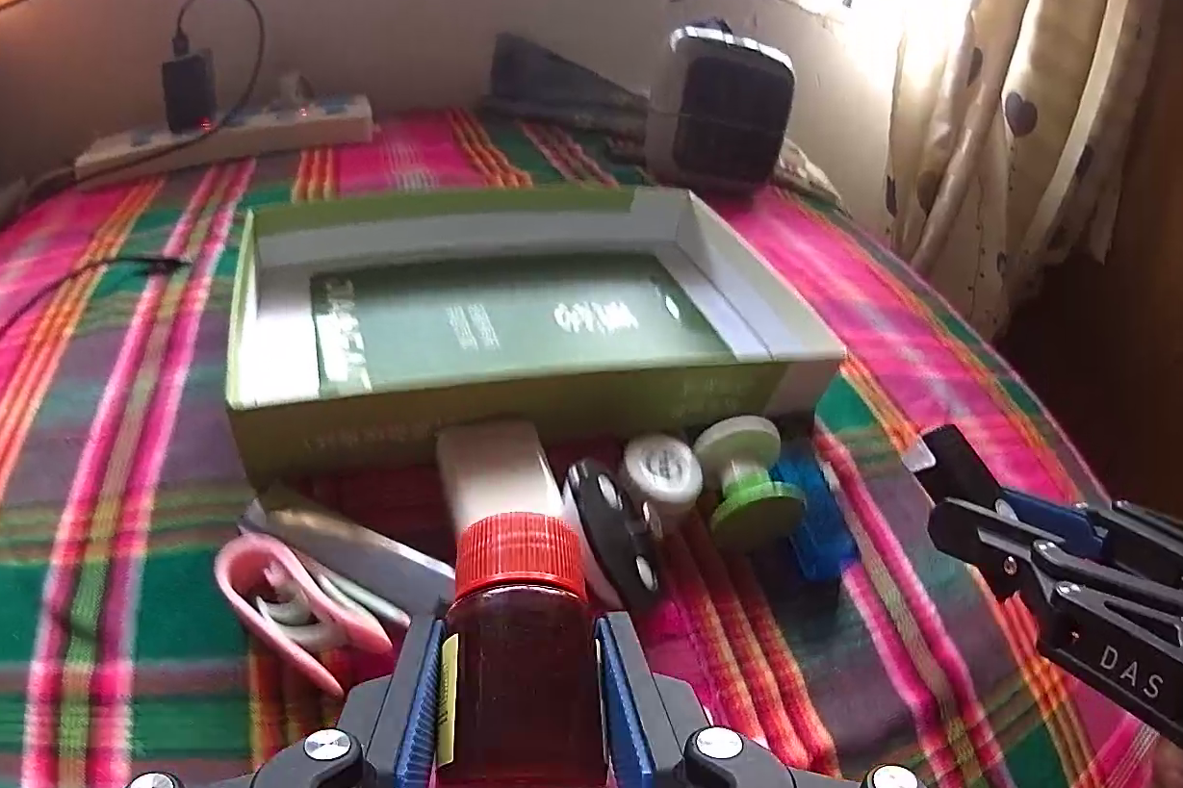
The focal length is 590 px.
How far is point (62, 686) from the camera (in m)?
0.129
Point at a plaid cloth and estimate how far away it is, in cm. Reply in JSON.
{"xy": [64, 647], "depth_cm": 13.7}
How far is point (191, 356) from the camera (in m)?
0.223
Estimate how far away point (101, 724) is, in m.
0.125
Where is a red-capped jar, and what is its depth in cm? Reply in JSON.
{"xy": [519, 712], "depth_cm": 9.2}
